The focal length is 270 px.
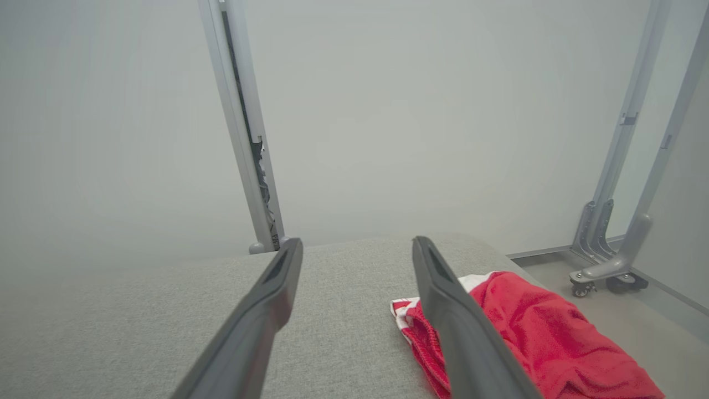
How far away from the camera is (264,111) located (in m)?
0.598

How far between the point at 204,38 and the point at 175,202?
0.354 m

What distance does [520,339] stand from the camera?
0.208m

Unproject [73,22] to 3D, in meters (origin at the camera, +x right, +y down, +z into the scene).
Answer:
(-0.515, -0.368, 0.467)

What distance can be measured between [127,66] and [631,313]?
1.311 meters

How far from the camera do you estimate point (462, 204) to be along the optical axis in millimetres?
767

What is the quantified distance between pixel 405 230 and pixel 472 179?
0.737 ft

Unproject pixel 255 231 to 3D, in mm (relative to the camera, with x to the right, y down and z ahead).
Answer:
(-253, 25, 702)

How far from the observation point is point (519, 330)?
21.4 cm

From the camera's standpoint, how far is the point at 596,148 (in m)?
0.754

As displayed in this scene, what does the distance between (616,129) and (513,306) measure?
0.852 metres

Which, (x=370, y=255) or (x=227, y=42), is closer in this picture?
(x=370, y=255)

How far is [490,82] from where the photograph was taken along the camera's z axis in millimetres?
640

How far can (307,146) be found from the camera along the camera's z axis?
25.24 inches

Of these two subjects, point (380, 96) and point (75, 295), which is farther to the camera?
point (380, 96)

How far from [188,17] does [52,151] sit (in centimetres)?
39.7

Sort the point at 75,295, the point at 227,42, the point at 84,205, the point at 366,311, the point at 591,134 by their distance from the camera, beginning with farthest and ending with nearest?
1. the point at 591,134
2. the point at 84,205
3. the point at 227,42
4. the point at 75,295
5. the point at 366,311

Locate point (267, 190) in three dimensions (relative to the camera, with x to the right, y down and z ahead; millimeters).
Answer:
(-213, -78, 673)

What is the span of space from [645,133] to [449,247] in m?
0.801

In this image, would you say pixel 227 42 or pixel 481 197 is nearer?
pixel 227 42

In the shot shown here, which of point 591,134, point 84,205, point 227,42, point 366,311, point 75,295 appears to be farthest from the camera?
point 591,134

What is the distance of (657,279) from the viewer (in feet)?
2.142

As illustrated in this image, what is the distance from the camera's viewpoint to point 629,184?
0.797 m
